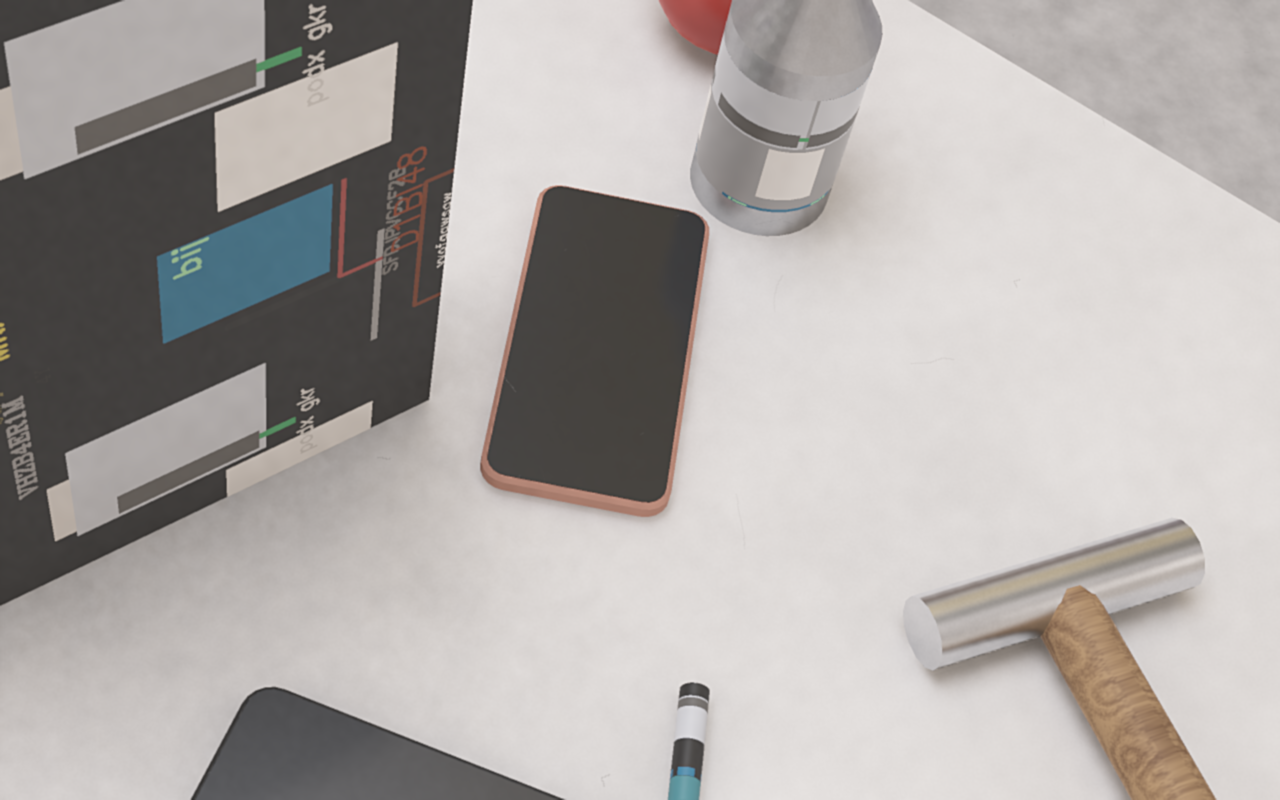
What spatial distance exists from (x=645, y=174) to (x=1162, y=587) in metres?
0.266

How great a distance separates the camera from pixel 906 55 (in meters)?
0.894

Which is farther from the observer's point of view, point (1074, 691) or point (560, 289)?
point (560, 289)

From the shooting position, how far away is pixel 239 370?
2.155 ft

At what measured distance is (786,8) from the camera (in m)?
0.739

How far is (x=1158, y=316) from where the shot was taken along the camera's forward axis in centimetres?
82.7

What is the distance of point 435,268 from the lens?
0.683 metres

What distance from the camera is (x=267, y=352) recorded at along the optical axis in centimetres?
65.9

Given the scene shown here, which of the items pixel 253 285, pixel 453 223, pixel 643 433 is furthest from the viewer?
pixel 453 223

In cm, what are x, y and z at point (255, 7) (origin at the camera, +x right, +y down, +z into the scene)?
(-10.1, -10.3, 53.2)

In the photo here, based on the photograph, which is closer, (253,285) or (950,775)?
(253,285)

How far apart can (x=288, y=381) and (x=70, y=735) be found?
135 millimetres

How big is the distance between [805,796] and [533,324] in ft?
0.680

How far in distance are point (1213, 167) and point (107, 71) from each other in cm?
188.7

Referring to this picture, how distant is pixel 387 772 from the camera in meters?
0.654

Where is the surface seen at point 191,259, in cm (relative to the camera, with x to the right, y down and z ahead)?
(-13.2, -4.1, 59.7)

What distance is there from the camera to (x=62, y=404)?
61.2cm
